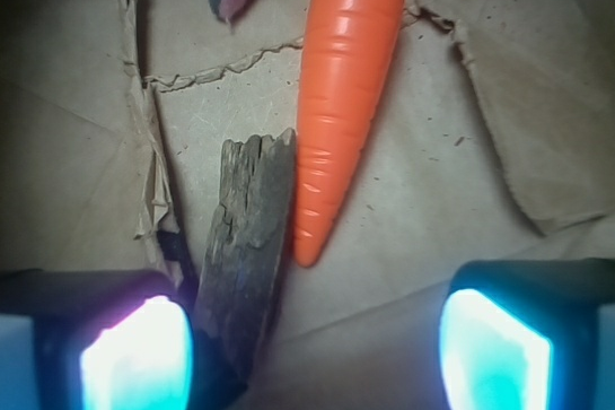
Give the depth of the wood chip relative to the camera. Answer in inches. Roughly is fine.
4
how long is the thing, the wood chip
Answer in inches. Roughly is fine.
3
